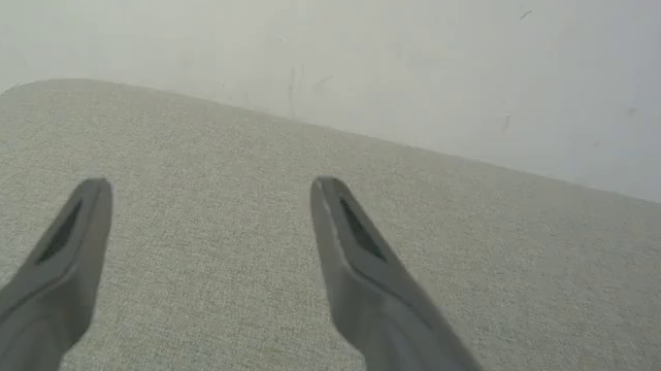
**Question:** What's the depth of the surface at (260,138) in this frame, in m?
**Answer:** 0.446

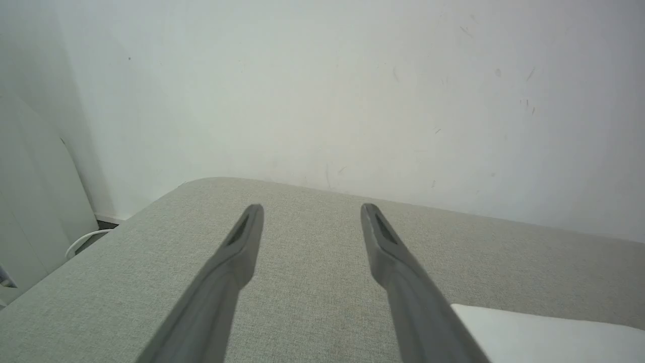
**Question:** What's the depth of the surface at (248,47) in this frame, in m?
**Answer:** 0.546

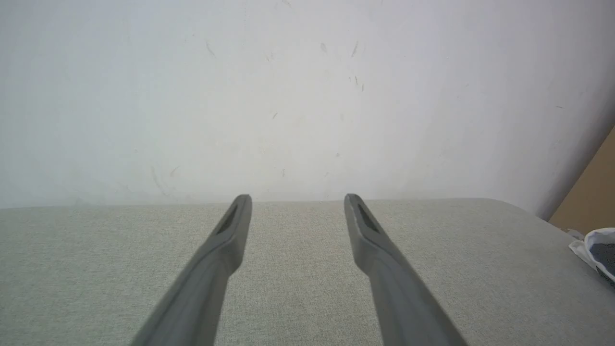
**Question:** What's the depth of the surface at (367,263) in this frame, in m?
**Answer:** 0.076

